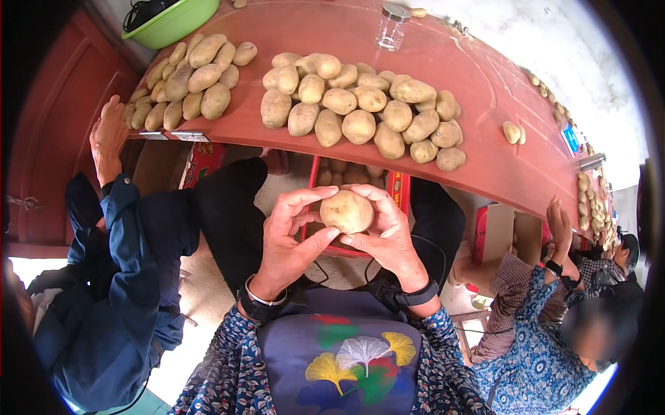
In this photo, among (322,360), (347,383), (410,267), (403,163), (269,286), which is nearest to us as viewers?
(347,383)

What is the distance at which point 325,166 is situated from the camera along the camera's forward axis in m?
0.739

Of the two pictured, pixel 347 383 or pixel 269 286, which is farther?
pixel 269 286

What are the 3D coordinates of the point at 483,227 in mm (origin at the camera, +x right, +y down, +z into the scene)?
(679, 71, 758)

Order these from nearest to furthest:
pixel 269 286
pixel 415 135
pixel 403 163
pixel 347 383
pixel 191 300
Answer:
pixel 347 383
pixel 269 286
pixel 415 135
pixel 403 163
pixel 191 300

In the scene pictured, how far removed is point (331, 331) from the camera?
0.236 metres

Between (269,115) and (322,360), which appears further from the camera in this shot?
(269,115)

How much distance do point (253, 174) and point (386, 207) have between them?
0.452 m

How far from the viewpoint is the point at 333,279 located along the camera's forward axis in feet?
2.528

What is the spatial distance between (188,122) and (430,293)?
23.94 inches

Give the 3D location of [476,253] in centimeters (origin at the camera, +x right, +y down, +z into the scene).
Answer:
(65.2, 18.3, 76.9)

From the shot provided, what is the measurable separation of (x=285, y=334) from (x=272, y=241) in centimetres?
12.3

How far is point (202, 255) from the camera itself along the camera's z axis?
0.781 m

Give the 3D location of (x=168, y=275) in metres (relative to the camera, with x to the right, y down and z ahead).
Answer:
(-0.347, 0.137, 0.348)

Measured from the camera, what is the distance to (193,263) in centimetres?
75.9

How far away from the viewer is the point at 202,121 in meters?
0.406

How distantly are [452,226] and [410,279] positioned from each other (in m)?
0.273

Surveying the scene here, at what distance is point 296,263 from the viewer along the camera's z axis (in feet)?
0.743

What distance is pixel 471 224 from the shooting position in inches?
32.21

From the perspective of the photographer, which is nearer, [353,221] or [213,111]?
[353,221]

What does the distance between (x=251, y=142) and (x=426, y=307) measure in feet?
1.473

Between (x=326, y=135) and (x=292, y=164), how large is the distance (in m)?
0.442

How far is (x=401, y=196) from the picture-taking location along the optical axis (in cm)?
58.9
